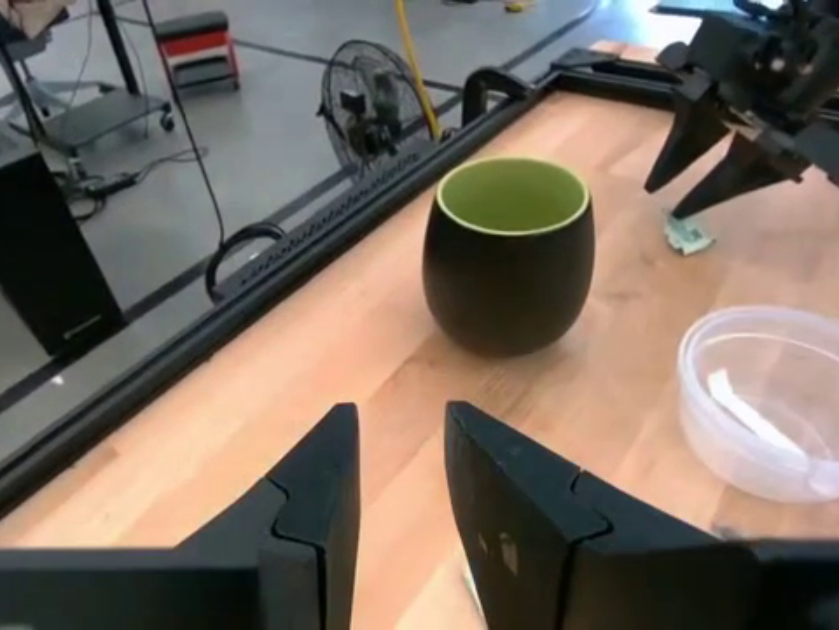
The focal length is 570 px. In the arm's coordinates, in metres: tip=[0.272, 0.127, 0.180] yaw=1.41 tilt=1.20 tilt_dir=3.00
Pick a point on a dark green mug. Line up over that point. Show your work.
Dark green mug: at (511, 233)
Spot straight below the gripper: below the image
Error right in the image ~ 0.073 m
Error up in the image ~ 0.183 m
Image right, in the arm's axes = (cos(yaw), sin(yaw)) = (cos(1.41), sin(1.41)) = (0.160, 0.987)
Image up, in the arm's axes = (-sin(yaw), cos(yaw)) = (-0.987, 0.160)
Move = error right * image right + error up * image up = 0.073 * (0.160, 0.987) + 0.183 * (-0.987, 0.160) = (-0.169, 0.101) m
Target = tip + move = (0.272, 0.127) + (-0.169, 0.101) = (0.103, 0.228) m
Distance to move = sqrt((-0.169)**2 + 0.101**2) = 0.197 m
Lined up before moving (within 0.02 m)? 0.197 >= 0.02, so no
